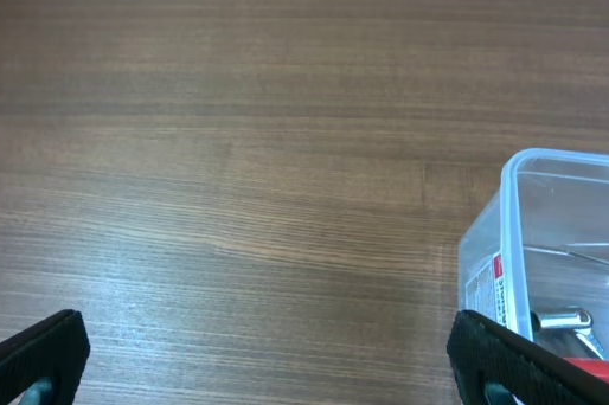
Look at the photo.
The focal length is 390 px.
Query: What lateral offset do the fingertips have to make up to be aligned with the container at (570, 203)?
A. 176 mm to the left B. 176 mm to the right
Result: B
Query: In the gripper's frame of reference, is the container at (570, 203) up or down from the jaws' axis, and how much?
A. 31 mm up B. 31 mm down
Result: B
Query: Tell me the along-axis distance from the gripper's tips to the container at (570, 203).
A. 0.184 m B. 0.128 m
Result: B
